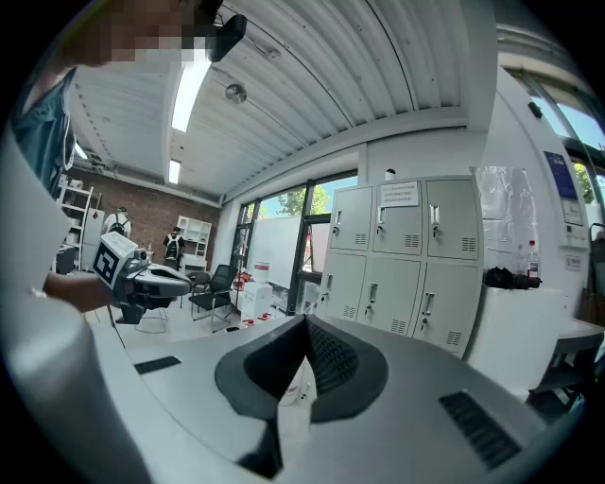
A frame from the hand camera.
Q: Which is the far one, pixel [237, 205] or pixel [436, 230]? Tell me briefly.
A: Pixel [237, 205] lies farther out.
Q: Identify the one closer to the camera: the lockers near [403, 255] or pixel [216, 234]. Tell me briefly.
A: The lockers near [403, 255] are nearer the lens.
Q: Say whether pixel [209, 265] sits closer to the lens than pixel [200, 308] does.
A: No
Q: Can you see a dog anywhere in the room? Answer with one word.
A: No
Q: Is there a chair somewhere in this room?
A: Yes, there is a black chair near the windows.
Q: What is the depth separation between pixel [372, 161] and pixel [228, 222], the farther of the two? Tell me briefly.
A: Approximately 2.32 meters.
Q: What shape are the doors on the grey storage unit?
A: The doors are rectangular.
